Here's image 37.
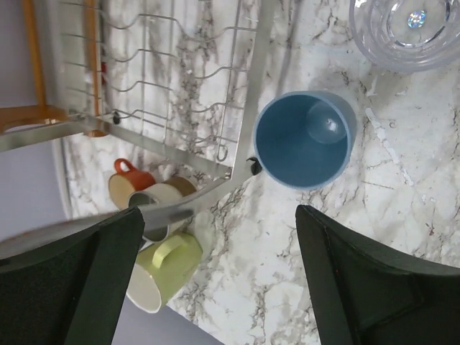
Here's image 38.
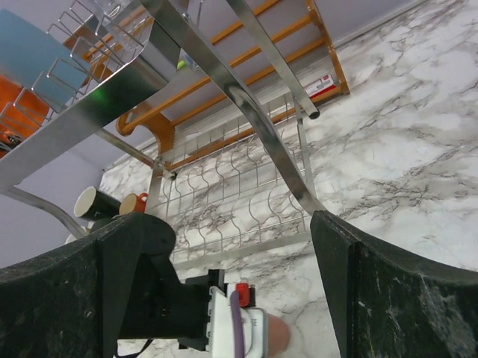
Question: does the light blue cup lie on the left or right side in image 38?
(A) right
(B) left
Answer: (B)

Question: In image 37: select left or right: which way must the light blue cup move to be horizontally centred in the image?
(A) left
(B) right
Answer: (A)

